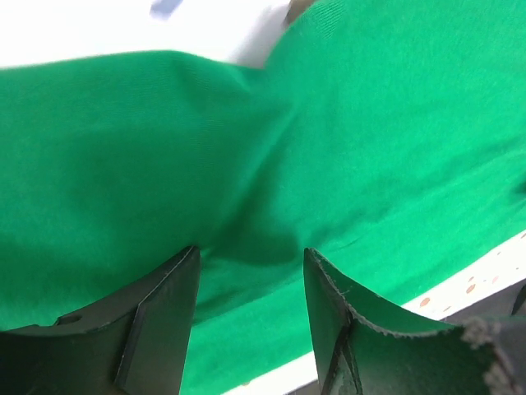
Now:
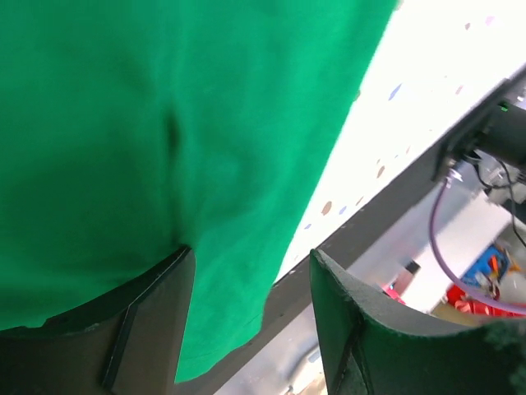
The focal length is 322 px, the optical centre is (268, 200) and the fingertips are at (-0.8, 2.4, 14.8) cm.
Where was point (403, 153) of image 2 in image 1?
[490, 280]
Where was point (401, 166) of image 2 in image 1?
[486, 293]
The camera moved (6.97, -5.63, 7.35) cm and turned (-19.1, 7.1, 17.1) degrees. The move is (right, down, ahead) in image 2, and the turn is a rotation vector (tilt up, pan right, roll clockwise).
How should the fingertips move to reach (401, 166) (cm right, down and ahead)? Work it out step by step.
Match in image 1: (486, 293)
Lens distortion: small
Without the rotation = (486, 293) rotated by (19.1, -7.1, -17.1) degrees = (432, 125)
Shift in y = 125 - 166 = -41 px
Pixels from centre = 125 - 200 = -75 px
Depth = (focal length × move down - pixels from centre × move ahead) / shift = (322 × (-5.63) - (-75) × 7.35) / (-41) = (-1812.86 - (-551.25)) / (-41) = -1261.61 / (-41) = 30.8 cm
Right of the camera = (x - centre x) × depth / focal length = (401 - 268) × 30.8 / 322 = 12.7 cm
Down from the camera = (y - centre y) × depth / focal length = (166 - 200) × 30.8 / 322 = -3.3 cm
Offset = (right, down, depth) - fingertips = (12.7, -3.3, 30.8) - (-0.8, 2.4, 14.8) = (13.5, -5.7, 16.0) cm
Would the fingertips close on that exact spot? no
